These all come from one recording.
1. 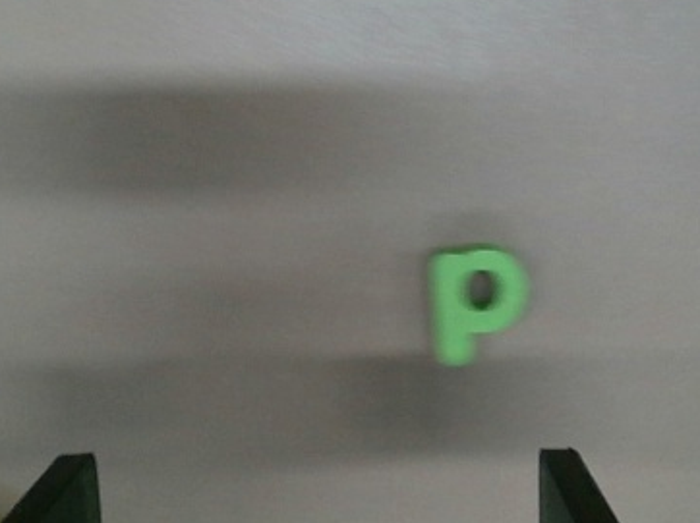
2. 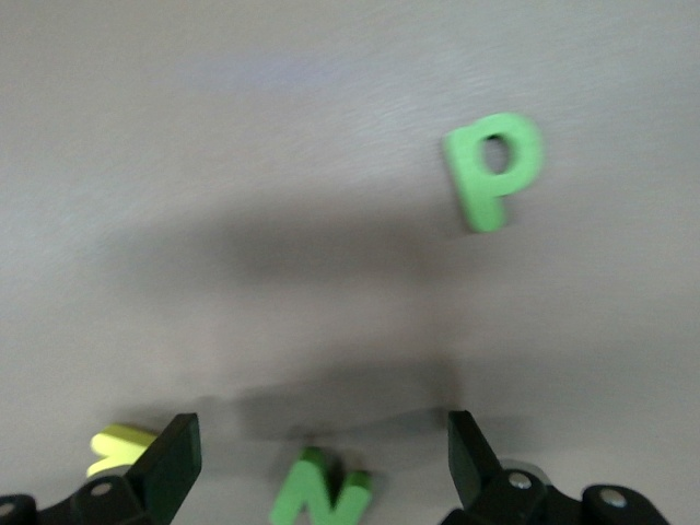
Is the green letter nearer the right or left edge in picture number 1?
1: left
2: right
2: right
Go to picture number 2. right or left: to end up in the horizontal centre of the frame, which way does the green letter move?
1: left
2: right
1: left
